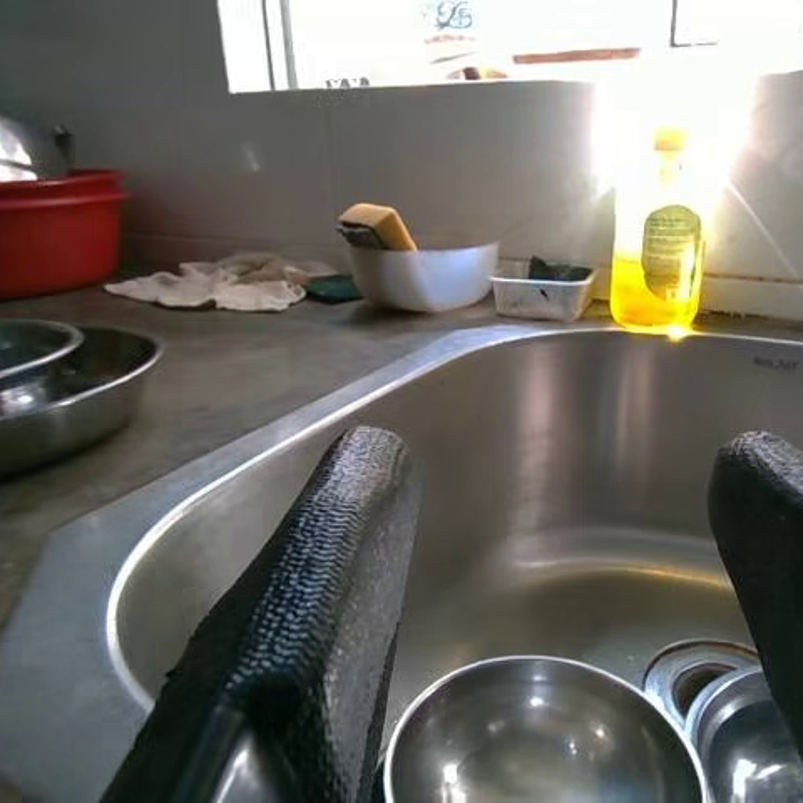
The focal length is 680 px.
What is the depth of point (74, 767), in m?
0.153
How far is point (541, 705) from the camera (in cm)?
35.9
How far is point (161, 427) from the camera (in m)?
0.346
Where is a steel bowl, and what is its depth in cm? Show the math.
Pixel: (539, 736)
Edge pixels: (393, 729), (681, 729)
Size in pixels = 681 − 393 = 288 px
Physical size ≈ 14.4 cm
Distance = focal length × physical size / size in pixels = 680 × 14.4 / 288 = 34.0 cm
